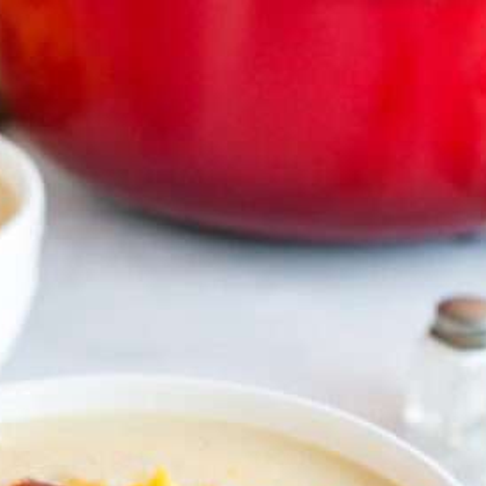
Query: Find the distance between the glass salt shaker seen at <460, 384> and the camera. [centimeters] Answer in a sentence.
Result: In camera coordinates, the glass salt shaker seen at <460, 384> has a depth of 65.9 cm.
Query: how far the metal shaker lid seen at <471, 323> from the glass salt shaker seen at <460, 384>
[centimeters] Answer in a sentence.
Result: The glass salt shaker seen at <460, 384> lies at a distance from the metal shaker lid seen at <471, 323> of about 1.6 cm.
